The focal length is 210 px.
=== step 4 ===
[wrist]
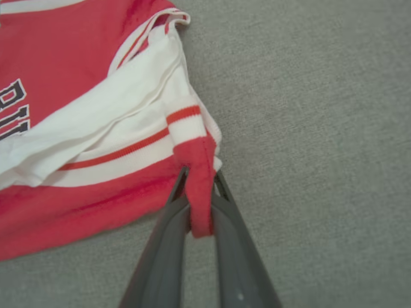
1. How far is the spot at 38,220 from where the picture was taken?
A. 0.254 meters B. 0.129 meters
B.
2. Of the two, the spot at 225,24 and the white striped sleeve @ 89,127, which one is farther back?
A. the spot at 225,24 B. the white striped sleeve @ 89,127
A.
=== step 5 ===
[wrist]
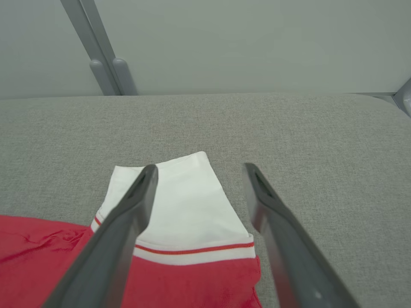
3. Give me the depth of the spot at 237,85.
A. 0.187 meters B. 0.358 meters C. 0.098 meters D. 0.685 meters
D.
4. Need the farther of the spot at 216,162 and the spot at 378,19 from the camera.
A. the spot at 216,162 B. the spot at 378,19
B.
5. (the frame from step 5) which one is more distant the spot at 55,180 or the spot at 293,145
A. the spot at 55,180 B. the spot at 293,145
B.
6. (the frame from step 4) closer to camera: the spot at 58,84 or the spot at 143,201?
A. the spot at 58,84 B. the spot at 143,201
B.
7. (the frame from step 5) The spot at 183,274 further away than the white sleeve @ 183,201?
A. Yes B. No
B.
